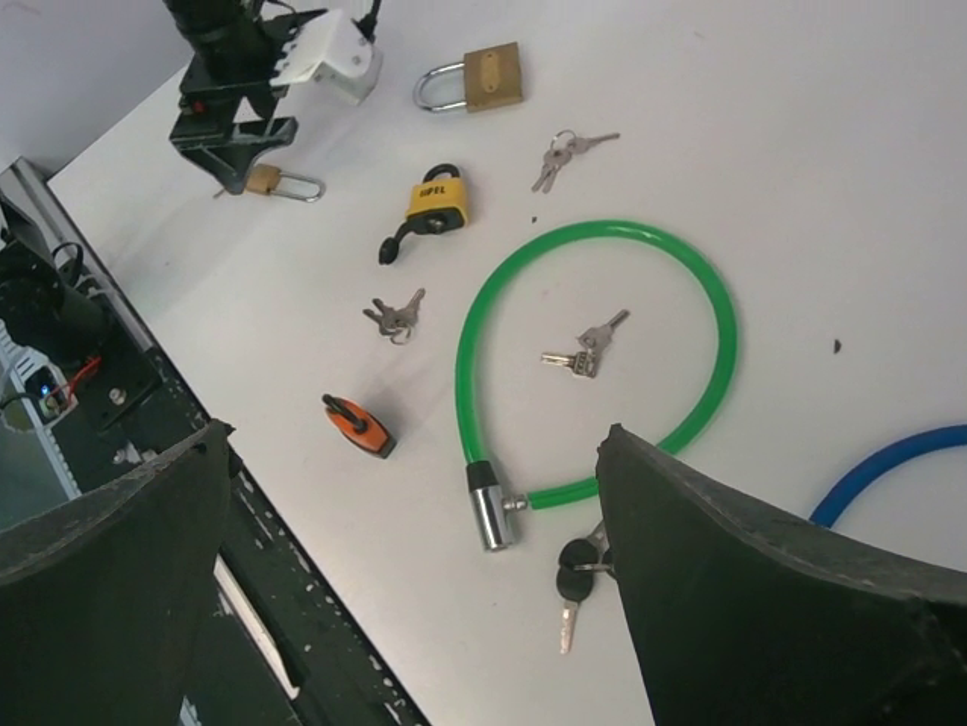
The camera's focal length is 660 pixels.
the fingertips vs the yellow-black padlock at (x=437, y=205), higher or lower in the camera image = Lower
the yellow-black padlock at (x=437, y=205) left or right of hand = Right
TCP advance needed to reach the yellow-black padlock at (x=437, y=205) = 14 in
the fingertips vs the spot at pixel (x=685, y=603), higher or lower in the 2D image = Higher
